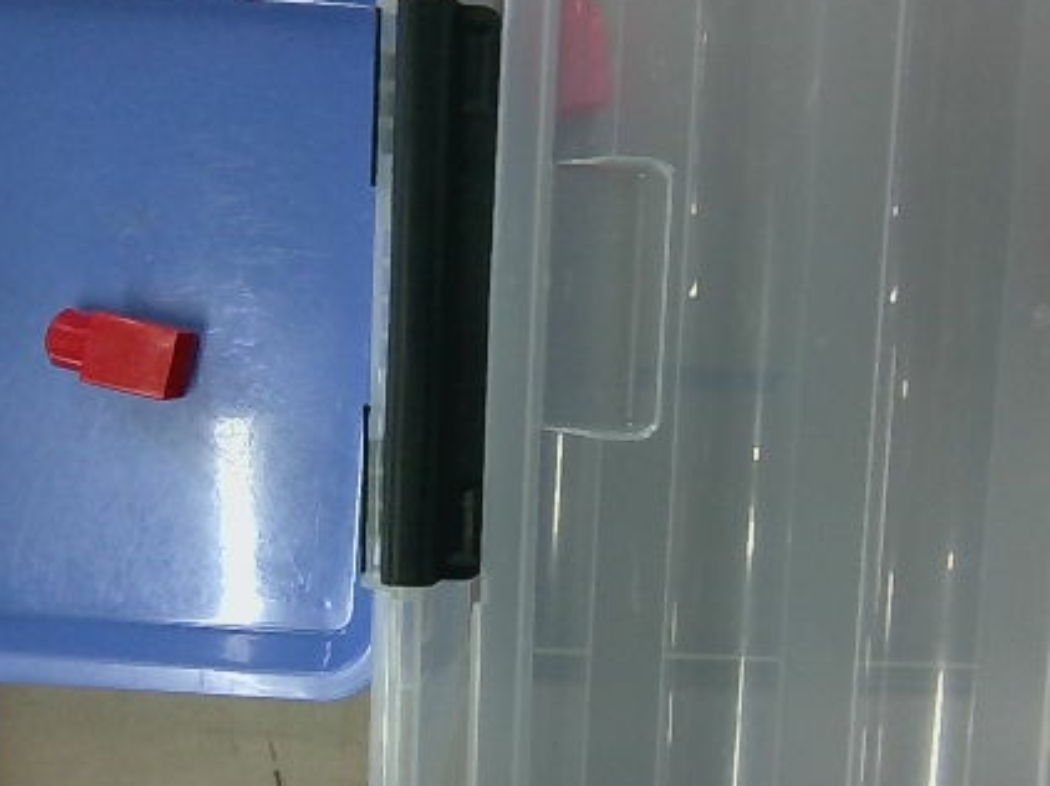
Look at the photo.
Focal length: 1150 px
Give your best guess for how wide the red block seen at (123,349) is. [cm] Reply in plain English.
The span of the red block seen at (123,349) from edge to edge is 3.2 cm.
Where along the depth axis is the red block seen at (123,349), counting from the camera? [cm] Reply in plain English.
Looking through the camera, the red block seen at (123,349) is about 49.4 cm away.
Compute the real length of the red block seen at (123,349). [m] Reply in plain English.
The span of the red block seen at (123,349) along its longest direction is 0.063 m.
